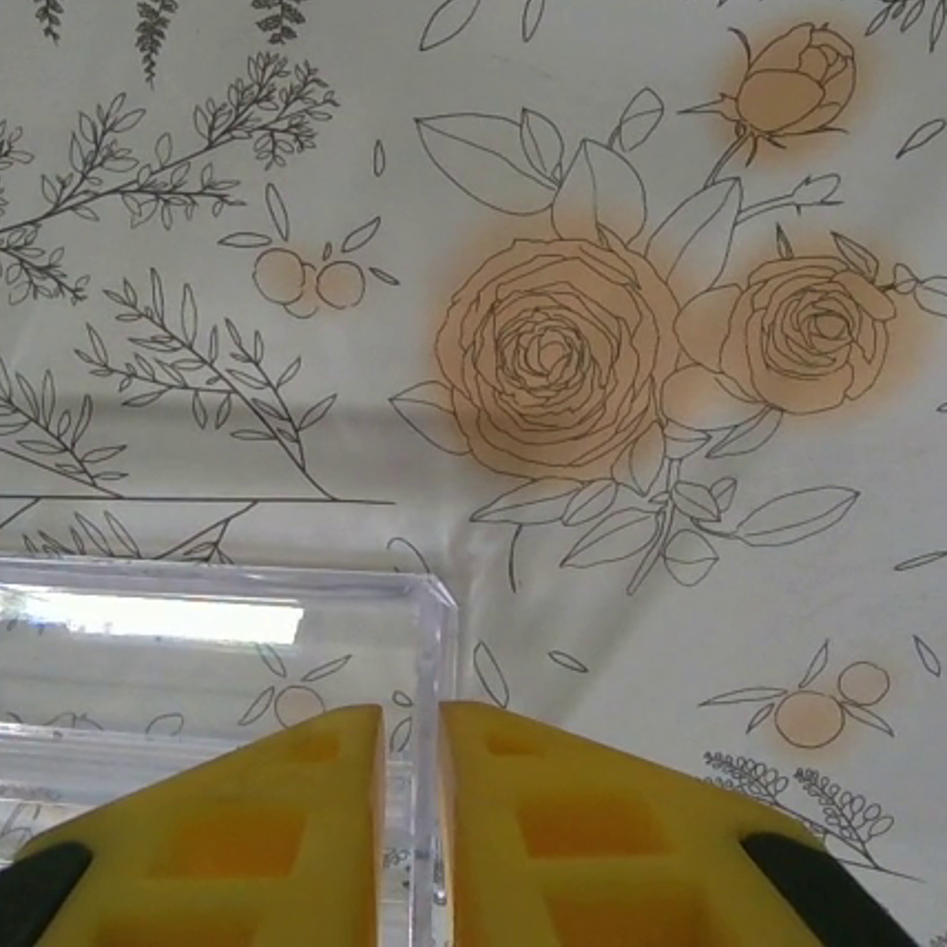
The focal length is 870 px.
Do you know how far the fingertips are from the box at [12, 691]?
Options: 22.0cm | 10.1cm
10.1cm
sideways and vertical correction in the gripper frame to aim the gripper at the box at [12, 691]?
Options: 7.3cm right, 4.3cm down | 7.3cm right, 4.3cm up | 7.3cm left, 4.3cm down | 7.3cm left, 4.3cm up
7.3cm left, 4.3cm down
